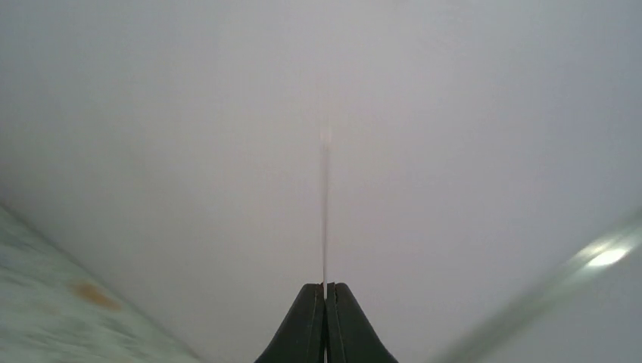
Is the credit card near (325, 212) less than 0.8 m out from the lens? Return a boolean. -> True
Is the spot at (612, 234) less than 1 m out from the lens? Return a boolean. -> True
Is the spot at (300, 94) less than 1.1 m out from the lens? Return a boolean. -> True
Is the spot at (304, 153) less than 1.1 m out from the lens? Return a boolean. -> True
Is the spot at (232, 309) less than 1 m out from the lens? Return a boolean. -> True
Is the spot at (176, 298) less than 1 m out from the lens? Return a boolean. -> True
